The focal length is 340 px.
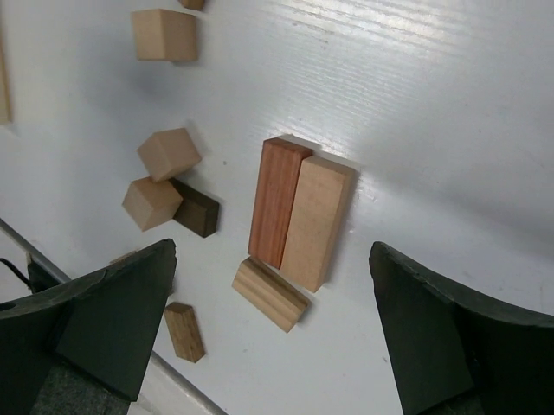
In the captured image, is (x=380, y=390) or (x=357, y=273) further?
(x=380, y=390)

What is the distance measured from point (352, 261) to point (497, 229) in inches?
3.42

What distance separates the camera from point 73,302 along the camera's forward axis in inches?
3.17

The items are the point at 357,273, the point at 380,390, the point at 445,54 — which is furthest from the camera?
the point at 380,390

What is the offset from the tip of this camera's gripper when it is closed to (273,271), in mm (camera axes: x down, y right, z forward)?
(33, -3, 120)

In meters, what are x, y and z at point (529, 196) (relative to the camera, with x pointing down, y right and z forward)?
(-0.004, 0.119, 0.163)

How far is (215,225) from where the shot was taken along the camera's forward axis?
0.282m

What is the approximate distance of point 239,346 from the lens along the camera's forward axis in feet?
1.054

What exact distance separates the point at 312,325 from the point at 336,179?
12.7cm

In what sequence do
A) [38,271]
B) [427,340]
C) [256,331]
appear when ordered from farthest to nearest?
[38,271] > [256,331] > [427,340]

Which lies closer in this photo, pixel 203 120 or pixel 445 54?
pixel 445 54

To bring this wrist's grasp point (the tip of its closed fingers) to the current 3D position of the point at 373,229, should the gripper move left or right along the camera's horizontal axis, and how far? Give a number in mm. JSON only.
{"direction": "right", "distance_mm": 61}

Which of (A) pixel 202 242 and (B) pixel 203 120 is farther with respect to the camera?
(A) pixel 202 242

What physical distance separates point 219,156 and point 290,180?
7.3cm

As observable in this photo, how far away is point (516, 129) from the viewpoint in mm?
158

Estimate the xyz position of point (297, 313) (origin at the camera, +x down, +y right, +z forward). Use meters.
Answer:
(0.079, 0.010, 0.248)

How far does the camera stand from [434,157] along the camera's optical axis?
0.592 ft

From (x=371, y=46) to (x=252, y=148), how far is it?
0.103 metres

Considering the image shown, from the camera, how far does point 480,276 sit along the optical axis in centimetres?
18.6

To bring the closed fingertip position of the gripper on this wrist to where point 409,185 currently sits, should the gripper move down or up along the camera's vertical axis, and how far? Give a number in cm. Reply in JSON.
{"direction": "up", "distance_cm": 3.0}

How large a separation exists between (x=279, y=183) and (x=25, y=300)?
155 millimetres

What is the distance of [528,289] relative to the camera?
0.176 metres

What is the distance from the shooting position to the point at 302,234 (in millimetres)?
224

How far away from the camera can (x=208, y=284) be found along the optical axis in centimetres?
31.7

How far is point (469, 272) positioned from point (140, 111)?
27.7 centimetres

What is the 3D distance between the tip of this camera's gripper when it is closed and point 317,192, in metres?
0.070

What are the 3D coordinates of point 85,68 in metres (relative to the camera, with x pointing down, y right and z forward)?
(-0.128, -0.186, 0.315)
